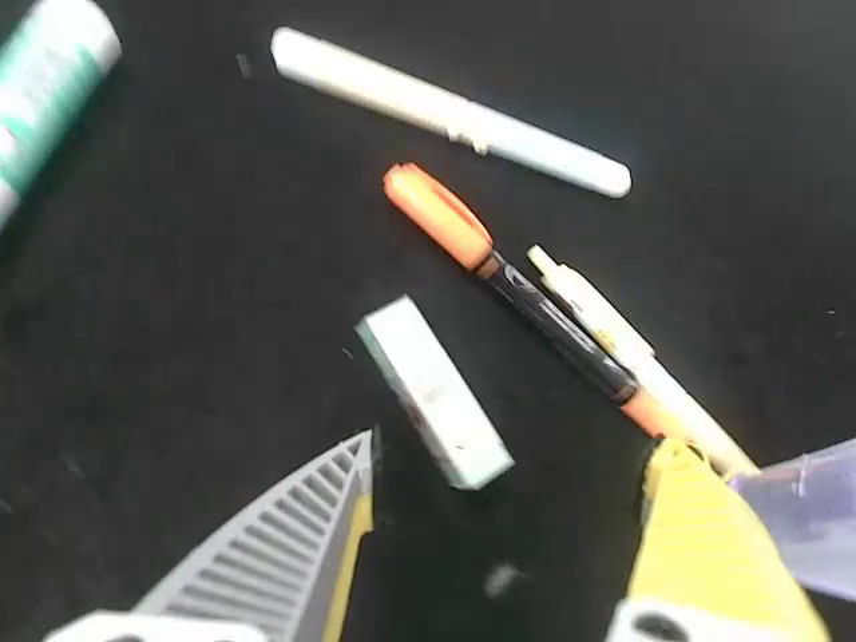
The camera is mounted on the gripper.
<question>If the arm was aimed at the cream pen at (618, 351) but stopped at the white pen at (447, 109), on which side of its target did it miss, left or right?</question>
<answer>Left.</answer>
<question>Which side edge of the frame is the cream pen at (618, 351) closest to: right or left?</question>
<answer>Right.</answer>
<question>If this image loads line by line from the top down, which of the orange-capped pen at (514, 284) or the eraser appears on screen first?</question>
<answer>The orange-capped pen.</answer>
